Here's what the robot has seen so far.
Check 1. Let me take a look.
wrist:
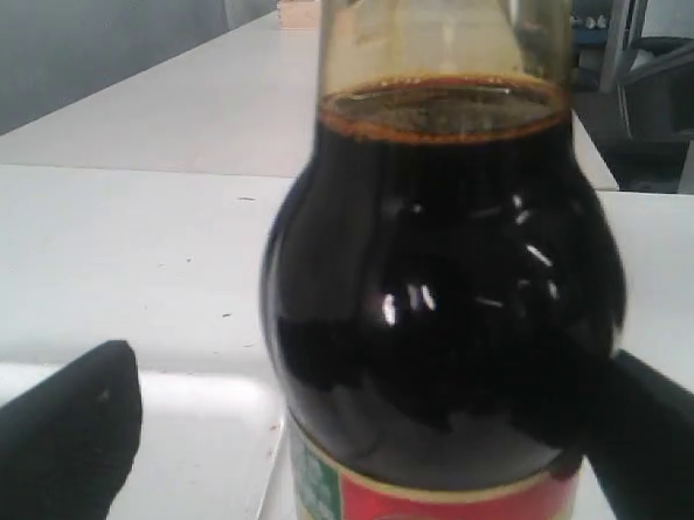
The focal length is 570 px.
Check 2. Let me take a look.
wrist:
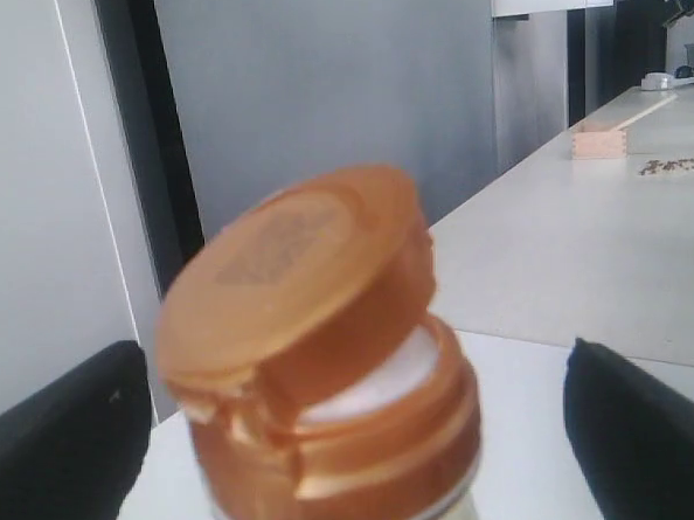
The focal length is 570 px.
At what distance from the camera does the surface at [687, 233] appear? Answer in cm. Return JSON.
{"result_cm": 76.9}
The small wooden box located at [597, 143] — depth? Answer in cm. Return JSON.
{"result_cm": 128.5}
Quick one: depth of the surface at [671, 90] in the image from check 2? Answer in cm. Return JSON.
{"result_cm": 236.8}
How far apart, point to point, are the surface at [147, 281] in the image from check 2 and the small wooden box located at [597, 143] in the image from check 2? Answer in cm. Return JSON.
{"result_cm": 99.7}
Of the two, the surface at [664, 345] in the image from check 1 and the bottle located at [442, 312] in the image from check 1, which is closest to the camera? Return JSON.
{"result": "bottle located at [442, 312] in the image from check 1"}
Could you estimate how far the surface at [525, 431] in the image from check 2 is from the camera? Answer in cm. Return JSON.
{"result_cm": 42.7}
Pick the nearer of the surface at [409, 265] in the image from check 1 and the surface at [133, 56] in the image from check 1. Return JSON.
{"result": "surface at [409, 265] in the image from check 1"}
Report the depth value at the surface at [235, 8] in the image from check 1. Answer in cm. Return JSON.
{"result_cm": 212.6}
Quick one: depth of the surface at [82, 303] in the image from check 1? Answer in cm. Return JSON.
{"result_cm": 37.3}
